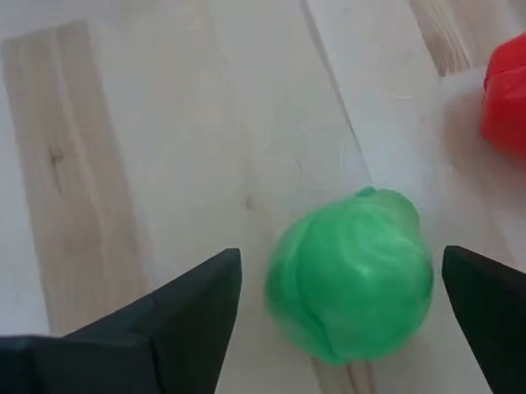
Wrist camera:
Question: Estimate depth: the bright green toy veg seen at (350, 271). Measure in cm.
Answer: 9.8cm

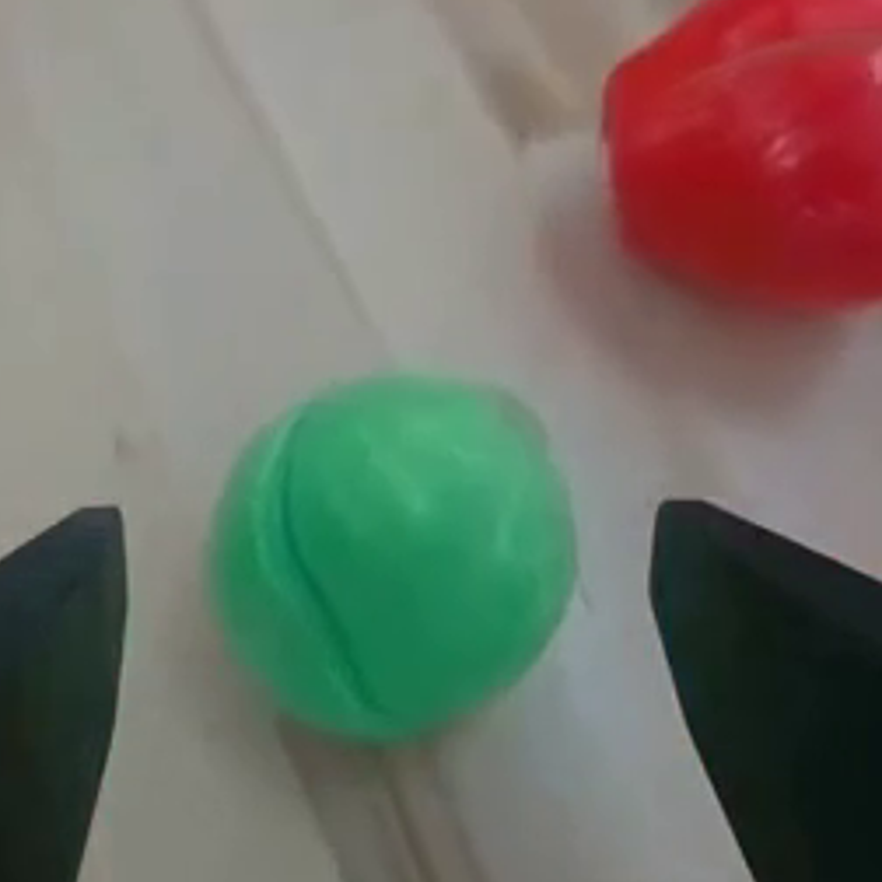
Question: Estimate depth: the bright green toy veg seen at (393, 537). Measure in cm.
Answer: 15.0cm

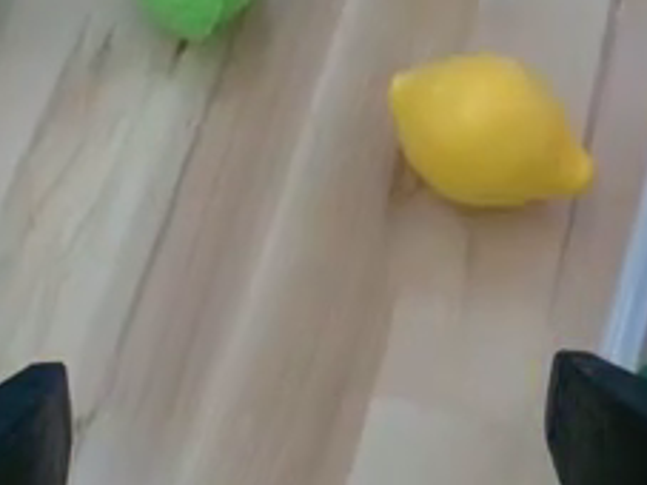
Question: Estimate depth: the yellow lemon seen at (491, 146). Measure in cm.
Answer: 25.6cm

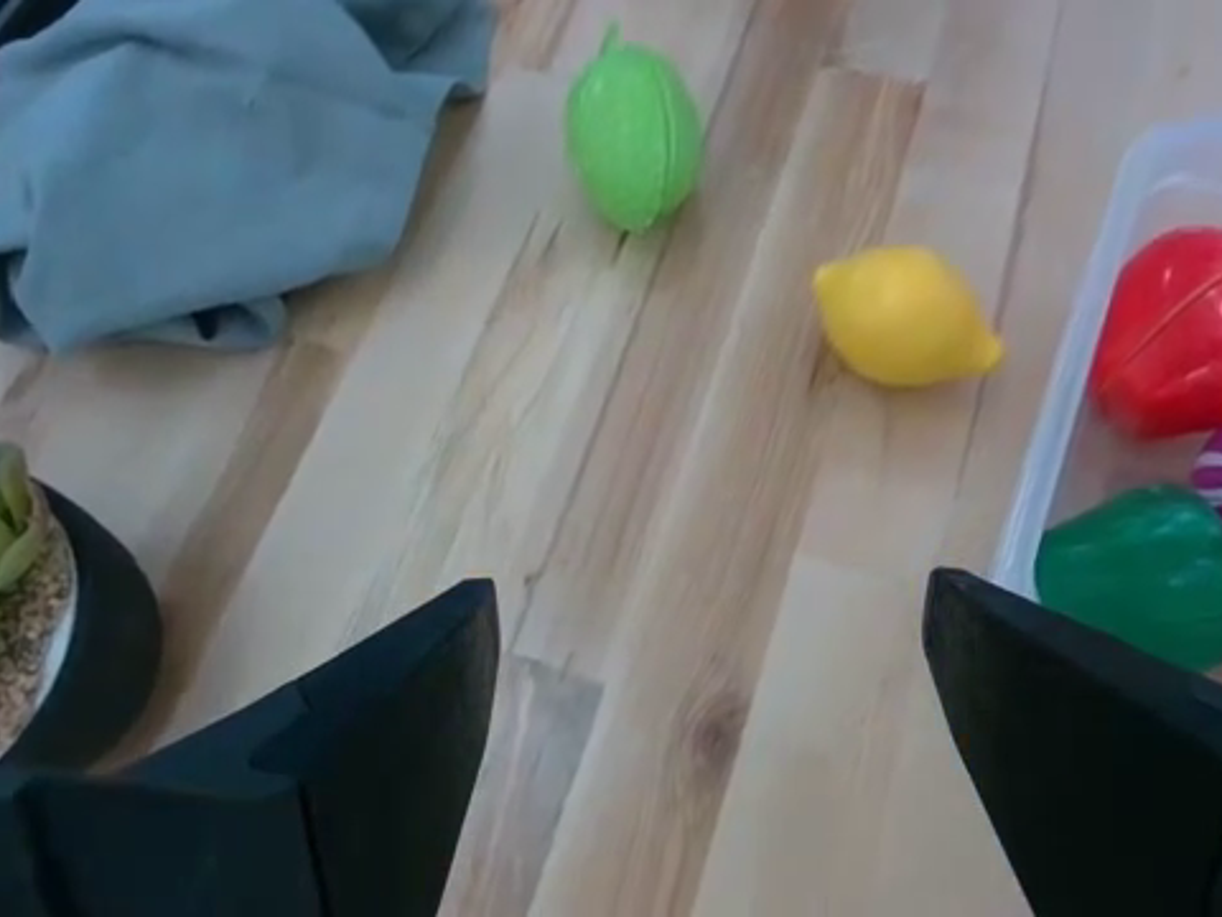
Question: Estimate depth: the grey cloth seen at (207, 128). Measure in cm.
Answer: 29.1cm

